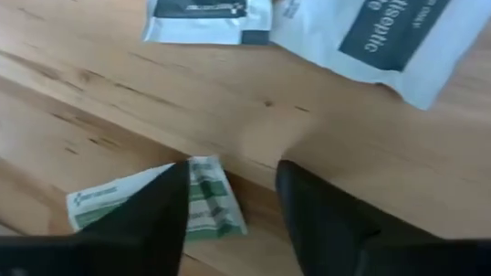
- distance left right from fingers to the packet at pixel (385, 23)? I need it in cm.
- right by 3.6 cm
